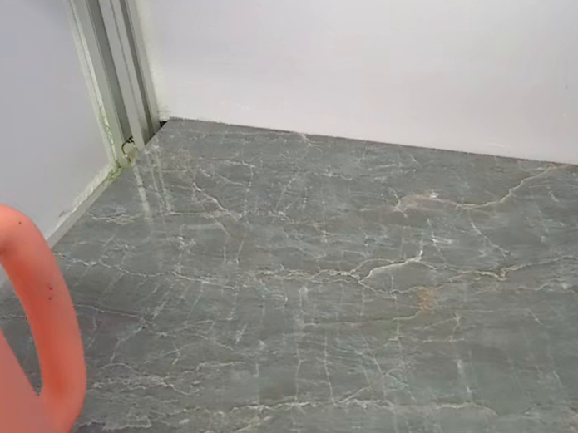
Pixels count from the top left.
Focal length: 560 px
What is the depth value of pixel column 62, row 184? 42.4 cm
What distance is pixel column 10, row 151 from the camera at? 38.3 cm
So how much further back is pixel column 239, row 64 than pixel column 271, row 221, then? 10.3 cm
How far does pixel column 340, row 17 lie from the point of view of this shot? 41.9 cm
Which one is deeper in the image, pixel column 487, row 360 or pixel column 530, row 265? pixel column 530, row 265
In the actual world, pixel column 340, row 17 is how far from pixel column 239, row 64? 8.8 cm
